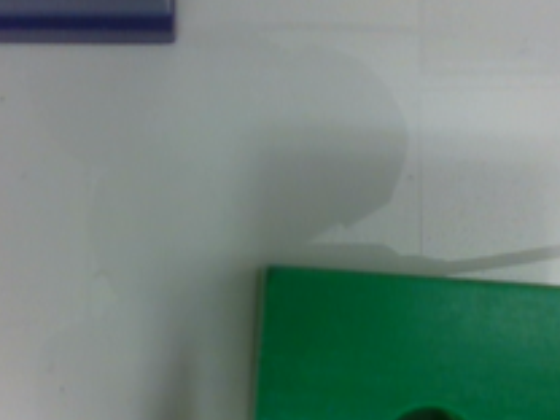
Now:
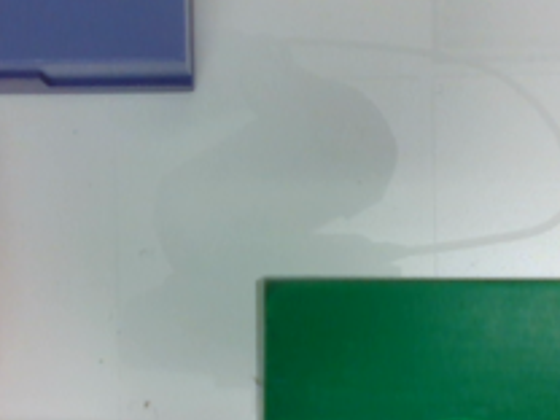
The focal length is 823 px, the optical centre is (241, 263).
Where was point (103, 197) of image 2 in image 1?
[43, 195]
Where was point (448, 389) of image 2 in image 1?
moved
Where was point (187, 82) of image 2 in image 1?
[165, 26]
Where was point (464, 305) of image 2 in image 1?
moved
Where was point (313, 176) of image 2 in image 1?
[346, 169]
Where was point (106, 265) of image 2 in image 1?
[46, 292]
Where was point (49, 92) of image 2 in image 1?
out of view
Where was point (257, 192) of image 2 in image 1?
[265, 191]
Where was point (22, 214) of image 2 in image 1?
out of view
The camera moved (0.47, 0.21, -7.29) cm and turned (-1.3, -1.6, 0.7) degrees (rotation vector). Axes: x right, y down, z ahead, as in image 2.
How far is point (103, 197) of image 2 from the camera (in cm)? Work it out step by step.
Same point in image 1: (43, 195)
Lens distortion: small
Corrected for the turn = (43, 195) rotated by (1.3, 1.6, -0.7) degrees = (66, 179)
Shift in x = 66 - 103 = -37 px
Pixels from centre = 66 - 241 = -175 px
Depth = (focal length * move right - pixels from centre * move ahead) / shift = (823 * 0.47 - (-175) * (-7.29)) / (-37) = (386.81 - 1275.75) / (-37) = -888.94 / (-37) = 24.0 cm
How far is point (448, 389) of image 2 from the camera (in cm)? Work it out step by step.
Same point in image 1: it moved, so can't triangulate
Depth by eye: about 10.8 cm
